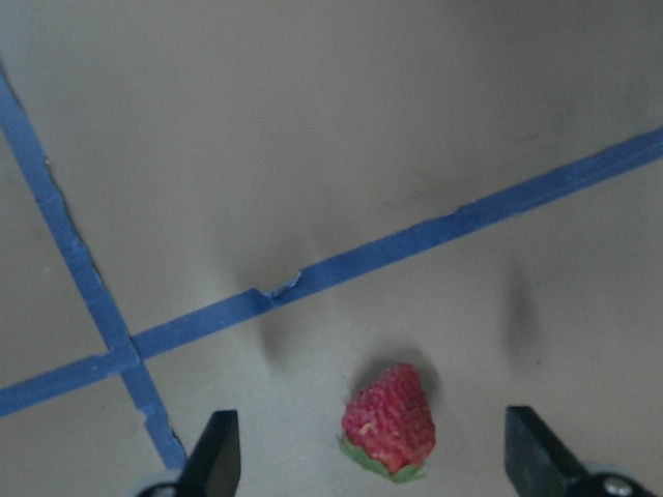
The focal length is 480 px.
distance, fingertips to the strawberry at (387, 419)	0.009 meters.
